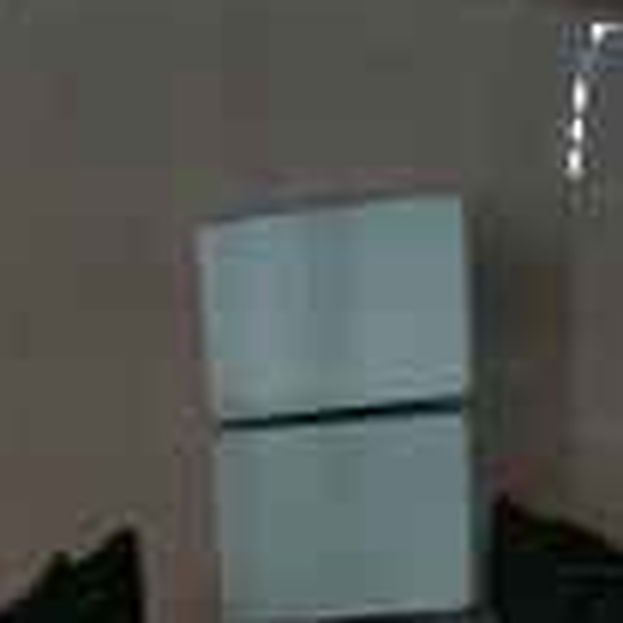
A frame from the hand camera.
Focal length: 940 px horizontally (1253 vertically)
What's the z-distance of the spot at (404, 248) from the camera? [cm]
13 cm

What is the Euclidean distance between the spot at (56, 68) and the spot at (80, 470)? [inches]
2 in

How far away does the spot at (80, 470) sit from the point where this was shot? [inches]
7 in

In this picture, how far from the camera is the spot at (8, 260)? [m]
0.18 m

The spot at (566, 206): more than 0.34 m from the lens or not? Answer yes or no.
no

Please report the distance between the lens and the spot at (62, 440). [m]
0.18 m

